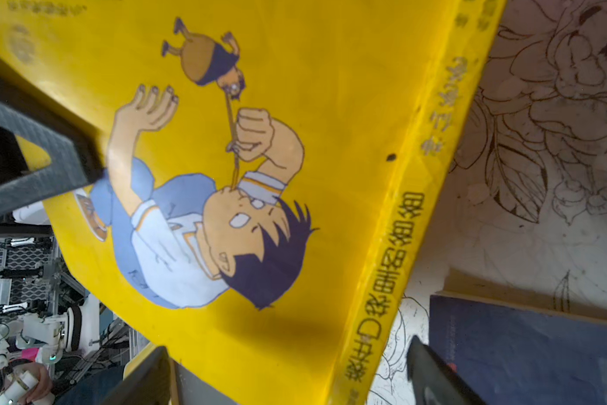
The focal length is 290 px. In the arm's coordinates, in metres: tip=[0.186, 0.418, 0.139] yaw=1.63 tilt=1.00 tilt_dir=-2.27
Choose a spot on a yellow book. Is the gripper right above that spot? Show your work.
Yellow book: pixel (263, 73)
Spot straight below the gripper: (296, 363)
Error right in the image ≈ 0.016 m (measured parallel to the ground, though from here the point appears left of the landing spot)
Error up in the image ≈ 0.078 m
Image right, in the arm's axes = (cos(yaw), sin(yaw)) = (cos(1.63), sin(1.63)) = (-0.059, 0.998)
Image up, in the arm's axes = (-sin(yaw), cos(yaw)) = (-0.998, -0.059)
Move = error right · image right + error up · image up = 0.016 · (-0.059, 0.998) + 0.078 · (-0.998, -0.059) = (-0.079, 0.011) m
New position = tip + move = (0.186, 0.418) + (-0.079, 0.011) = (0.107, 0.429) m
Distance to move = √((-0.079)² + 0.011²) = 0.080 m
Lined up (within 0.02 m)? 0.080 ≥ 0.02, so no
